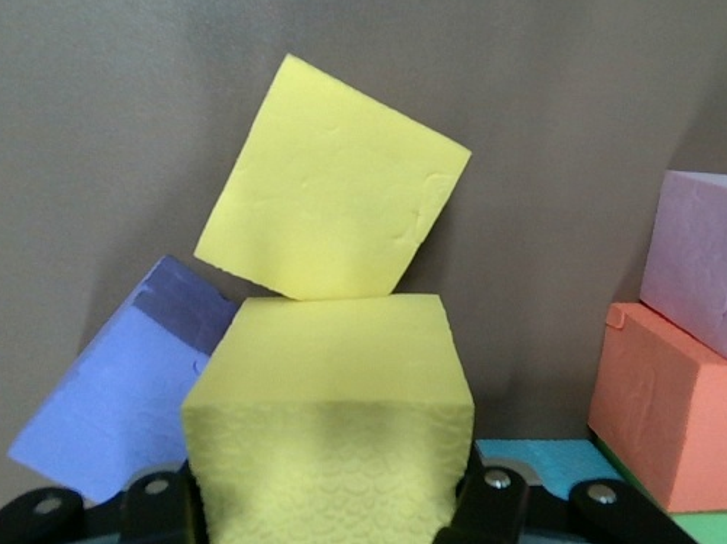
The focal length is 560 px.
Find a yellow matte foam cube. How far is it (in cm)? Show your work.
Location: (327, 414)
Opposite edges: (185, 430), (470, 430)
Apparent size = 470 - 185 = 285 px
Real size: about 5.9 cm
Depth = focal length * real size / apparent size = 560 * 5.9 / 285 = 11.6 cm
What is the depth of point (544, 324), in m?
0.246
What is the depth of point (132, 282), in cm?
21.3
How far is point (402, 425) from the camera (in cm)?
11.4
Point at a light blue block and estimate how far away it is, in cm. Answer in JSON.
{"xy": [563, 462], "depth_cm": 24.7}
